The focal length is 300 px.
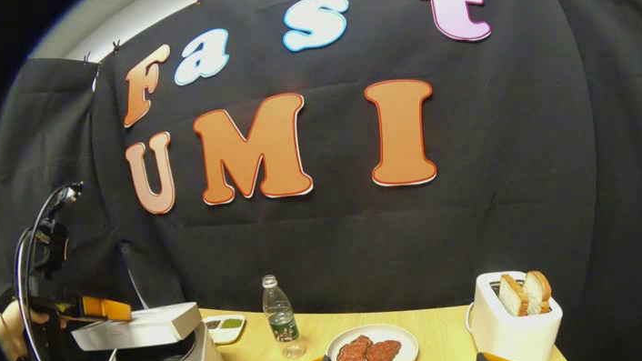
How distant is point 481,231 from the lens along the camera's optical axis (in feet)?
2.151

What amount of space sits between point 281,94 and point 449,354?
82.2 centimetres

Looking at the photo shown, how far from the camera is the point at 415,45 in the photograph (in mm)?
679

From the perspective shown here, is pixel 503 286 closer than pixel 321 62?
Yes

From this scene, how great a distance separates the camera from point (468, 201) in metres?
0.663

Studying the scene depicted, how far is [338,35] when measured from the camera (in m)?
0.724

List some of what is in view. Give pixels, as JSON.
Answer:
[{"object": "water bottle", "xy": [281, 317]}]

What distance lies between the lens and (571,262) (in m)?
0.567

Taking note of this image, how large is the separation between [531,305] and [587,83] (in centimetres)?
74.8

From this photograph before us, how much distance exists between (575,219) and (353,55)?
0.802m

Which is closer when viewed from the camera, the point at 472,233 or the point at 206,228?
the point at 472,233

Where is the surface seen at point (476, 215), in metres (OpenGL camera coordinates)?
(0.395, -0.092, -0.658)

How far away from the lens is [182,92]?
2.839ft

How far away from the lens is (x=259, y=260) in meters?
0.837

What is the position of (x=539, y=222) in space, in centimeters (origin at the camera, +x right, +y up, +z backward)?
(57.3, -10.6, -60.2)

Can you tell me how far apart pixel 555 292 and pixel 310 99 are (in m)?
0.945

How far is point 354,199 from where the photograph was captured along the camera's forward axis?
74.4 centimetres
